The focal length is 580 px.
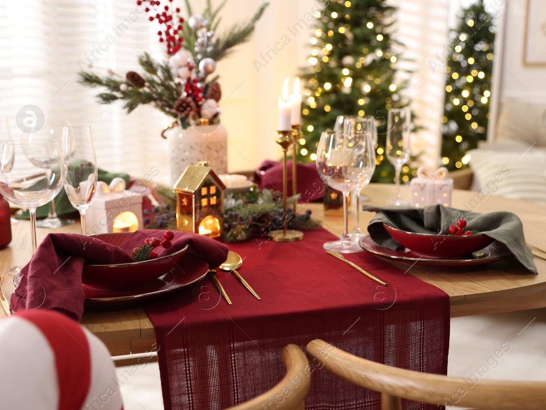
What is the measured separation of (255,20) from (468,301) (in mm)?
1174

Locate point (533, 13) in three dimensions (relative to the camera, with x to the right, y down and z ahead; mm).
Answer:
(1751, -1284, 3859)

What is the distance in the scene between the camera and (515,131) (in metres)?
3.54

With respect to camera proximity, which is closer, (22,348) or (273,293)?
(22,348)

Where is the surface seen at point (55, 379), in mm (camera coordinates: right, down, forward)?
(-195, 157, 531)

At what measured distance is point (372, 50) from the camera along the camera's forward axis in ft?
12.7

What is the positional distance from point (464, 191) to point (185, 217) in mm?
1074

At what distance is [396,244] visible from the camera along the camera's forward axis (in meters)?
1.23

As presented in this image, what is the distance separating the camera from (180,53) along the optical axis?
1650mm

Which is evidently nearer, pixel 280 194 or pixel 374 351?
pixel 374 351

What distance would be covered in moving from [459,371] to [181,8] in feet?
10.3

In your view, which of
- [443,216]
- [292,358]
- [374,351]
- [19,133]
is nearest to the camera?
[292,358]

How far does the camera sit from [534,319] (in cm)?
288

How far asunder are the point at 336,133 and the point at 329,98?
2.76 meters

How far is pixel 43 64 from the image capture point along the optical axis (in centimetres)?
346

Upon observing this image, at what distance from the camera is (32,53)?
3413 millimetres

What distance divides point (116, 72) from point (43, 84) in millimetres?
522

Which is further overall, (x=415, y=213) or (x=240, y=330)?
(x=415, y=213)

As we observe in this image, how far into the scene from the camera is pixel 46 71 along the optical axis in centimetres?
347

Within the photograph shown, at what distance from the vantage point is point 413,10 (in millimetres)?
4610

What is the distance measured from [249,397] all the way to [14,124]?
296 cm

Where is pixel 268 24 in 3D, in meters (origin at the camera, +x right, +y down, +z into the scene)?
(-0.04, -1.43, 4.63)

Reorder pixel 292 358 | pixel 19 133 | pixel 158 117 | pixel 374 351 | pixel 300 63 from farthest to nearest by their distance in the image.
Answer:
pixel 300 63, pixel 158 117, pixel 19 133, pixel 374 351, pixel 292 358
